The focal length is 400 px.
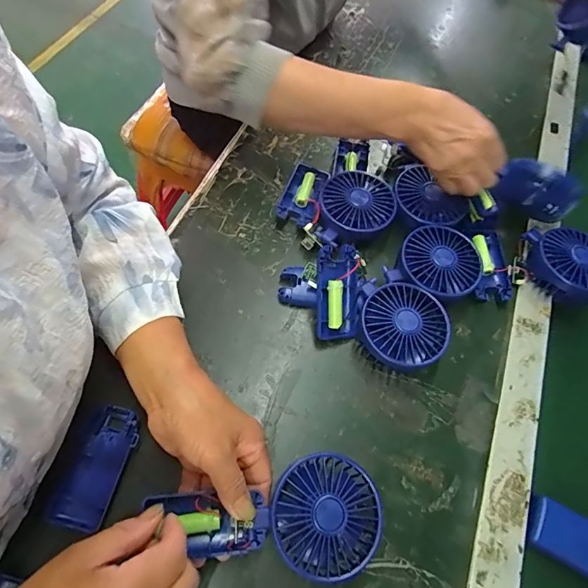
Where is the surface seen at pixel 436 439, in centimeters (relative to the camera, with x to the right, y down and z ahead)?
(13.6, 13.9, 38.3)

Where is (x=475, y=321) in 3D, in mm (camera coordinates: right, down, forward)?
(201, 30, 444)

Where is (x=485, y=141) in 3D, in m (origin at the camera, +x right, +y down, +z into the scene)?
(0.192, -0.152, 0.402)

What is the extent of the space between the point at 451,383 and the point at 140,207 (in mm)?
350

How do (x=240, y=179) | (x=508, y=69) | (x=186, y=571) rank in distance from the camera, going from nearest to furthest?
(x=186, y=571)
(x=240, y=179)
(x=508, y=69)

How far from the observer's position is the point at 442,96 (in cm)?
40.7

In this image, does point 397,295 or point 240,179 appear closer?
point 397,295

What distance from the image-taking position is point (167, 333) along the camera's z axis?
0.33m

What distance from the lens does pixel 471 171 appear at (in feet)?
1.38

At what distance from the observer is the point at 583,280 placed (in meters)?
0.42

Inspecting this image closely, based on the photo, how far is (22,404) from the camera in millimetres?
246

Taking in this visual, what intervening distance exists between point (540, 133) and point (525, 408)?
1.372 feet

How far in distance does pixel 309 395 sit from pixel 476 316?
0.684 ft

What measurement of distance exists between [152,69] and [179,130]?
4.224 ft

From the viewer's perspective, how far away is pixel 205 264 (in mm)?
456

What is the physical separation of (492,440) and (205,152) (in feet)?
2.23

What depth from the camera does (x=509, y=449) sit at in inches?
14.84

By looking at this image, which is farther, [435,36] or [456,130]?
[435,36]

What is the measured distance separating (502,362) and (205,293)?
32.5 centimetres

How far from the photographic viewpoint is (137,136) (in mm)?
859

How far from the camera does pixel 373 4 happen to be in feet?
2.39

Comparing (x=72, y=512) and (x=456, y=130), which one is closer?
(x=72, y=512)

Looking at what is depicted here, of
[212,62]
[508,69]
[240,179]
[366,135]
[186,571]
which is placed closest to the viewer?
[186,571]
